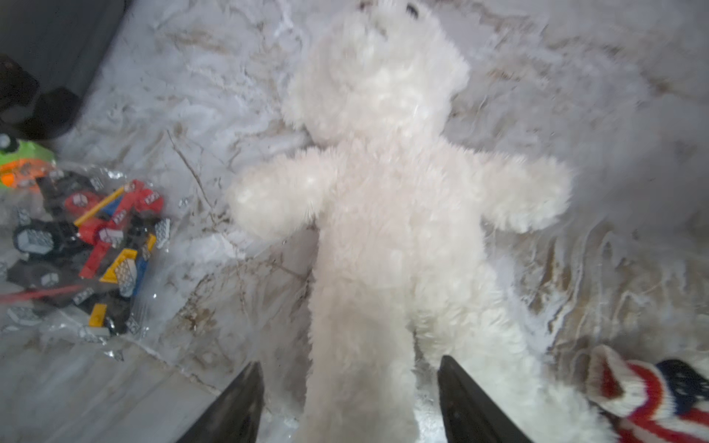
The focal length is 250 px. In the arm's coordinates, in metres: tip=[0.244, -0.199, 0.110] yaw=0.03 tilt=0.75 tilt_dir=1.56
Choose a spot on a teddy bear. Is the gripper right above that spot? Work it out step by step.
Teddy bear: pixel (397, 194)
Spot straight below the gripper: (345, 361)
Error right in the image ≈ 0.033 m
Error up in the image ≈ 0.086 m
Image right, in the arm's axes = (cos(yaw), sin(yaw)) = (cos(0.03), sin(0.03)) = (1.000, 0.030)
Image up, in the arm's axes = (-sin(yaw), cos(yaw)) = (-0.030, 1.000)
Move = error right * image right + error up * image up = 0.033 * (1.000, 0.030) + 0.086 * (-0.030, 1.000) = (0.030, 0.087) m
Goal = tip + move = (0.244, -0.199) + (0.030, 0.087) = (0.274, -0.112) m
Length of the move = sqrt(0.030^2 + 0.087^2) = 0.092 m
Lined up (within 0.02 m)? 0.092 >= 0.02, so no
